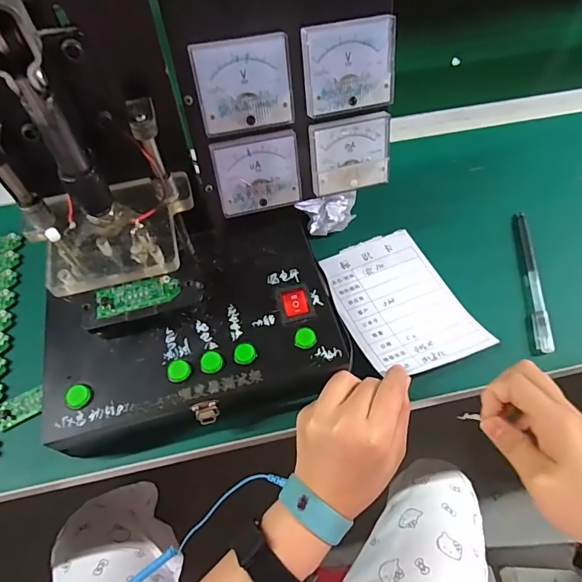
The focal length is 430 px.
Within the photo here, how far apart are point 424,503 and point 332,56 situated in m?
0.519

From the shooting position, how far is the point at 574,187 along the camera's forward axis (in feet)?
1.506

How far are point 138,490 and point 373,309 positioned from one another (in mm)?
635

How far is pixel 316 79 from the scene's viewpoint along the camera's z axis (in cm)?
30.7

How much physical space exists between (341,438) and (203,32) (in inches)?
11.05

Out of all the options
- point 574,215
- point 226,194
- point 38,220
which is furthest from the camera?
point 574,215

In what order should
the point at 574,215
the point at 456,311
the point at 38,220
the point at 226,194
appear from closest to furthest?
the point at 38,220
the point at 226,194
the point at 456,311
the point at 574,215

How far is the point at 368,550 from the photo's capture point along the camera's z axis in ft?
1.693

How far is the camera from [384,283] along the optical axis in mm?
406

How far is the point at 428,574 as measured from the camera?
460 mm

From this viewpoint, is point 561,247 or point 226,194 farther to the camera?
point 561,247

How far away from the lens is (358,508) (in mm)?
305

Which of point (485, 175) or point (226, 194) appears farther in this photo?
point (485, 175)

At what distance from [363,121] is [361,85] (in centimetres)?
2.9

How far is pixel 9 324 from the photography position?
385 millimetres

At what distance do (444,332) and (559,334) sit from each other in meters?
0.099

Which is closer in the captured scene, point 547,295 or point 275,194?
point 275,194

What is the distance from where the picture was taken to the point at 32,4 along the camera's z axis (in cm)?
21.0

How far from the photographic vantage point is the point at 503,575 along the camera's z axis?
76.6 centimetres

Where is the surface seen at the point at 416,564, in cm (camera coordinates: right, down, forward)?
(13.9, 30.2, 47.2)

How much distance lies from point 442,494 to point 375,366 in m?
0.316

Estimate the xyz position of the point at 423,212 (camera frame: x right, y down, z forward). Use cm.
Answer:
(14.1, -8.3, 45.3)

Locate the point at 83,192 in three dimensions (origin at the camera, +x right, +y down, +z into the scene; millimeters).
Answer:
(-126, -60, 260)
